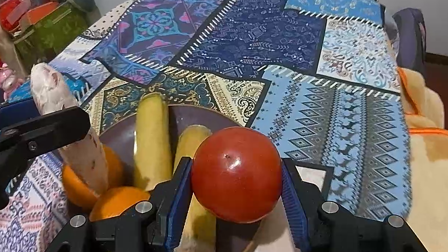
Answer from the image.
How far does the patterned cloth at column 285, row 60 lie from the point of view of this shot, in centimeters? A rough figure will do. 30 centimeters
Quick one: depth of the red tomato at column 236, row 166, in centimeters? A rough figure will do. 10 centimeters
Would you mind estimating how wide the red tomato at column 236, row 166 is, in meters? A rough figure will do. 0.04 meters
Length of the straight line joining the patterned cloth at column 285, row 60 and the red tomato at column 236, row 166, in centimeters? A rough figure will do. 24 centimeters
